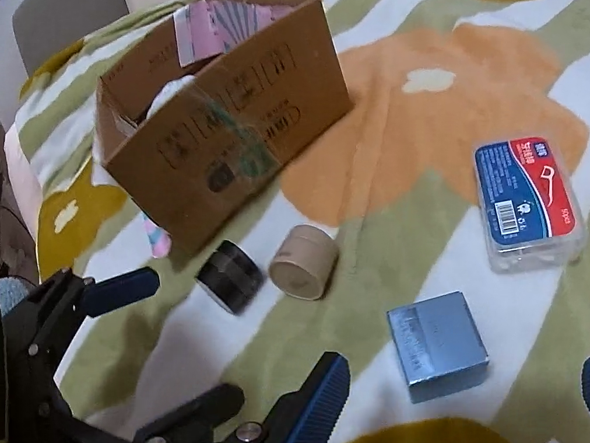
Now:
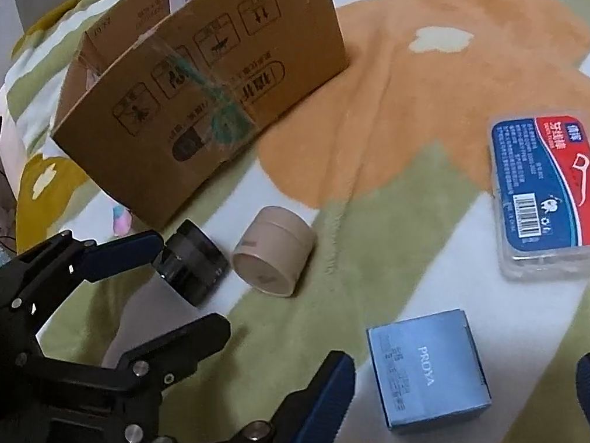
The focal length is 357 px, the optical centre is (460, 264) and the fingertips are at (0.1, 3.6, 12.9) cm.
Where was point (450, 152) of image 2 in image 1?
[445, 174]
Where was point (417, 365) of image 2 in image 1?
[429, 335]
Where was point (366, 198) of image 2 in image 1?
[378, 215]
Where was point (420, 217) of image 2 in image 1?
[425, 228]
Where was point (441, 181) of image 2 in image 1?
[439, 198]
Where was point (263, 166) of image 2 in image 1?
[286, 195]
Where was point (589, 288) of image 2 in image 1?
[564, 274]
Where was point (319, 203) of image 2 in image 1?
[339, 222]
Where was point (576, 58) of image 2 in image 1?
[545, 85]
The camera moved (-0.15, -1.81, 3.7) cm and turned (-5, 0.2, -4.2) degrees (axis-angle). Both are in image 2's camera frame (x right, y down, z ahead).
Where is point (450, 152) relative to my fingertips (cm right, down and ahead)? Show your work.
Match in image 1: (445, 174)
Lens distortion: too large to triangulate
Depth ≈ 17.5 cm
Right of the camera ≈ -0.5 cm
Down from the camera ≈ -5.7 cm
From the fingertips = (right, down, depth) − fingertips = (-0.5, -5.7, 17.5) − (0.1, 3.6, 12.9) = (-0.6, -9.3, 4.6) cm
Between the fingers? no
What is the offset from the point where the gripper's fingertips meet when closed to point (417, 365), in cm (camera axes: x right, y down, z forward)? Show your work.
Match in image 1: (429, 335)
Lens distortion: small
With the camera's turn undone = (429, 335) rotated by (5, -0.2, 4.2) degrees = (424, 301)
Shift in y = 301 − 365 = -64 px
Pixels from centre = 301 − 264 = 37 px
Depth = (focal length × move down − pixels from centre × move ahead) / shift = (357 × (-1.81) − 37 × 3.7) / (-64) = (-646.17 − 136.9) / (-64) = -783.07 / (-64) = 12.2 cm
Right of the camera ≈ -1.5 cm
Down from the camera ≈ 3.6 cm
From the fingertips = (right, down, depth) − fingertips = (-1.5, 3.6, 12.2) − (0.1, 3.6, 12.9) = (-1.6, 0.0, -0.7) cm
Between the fingers? yes
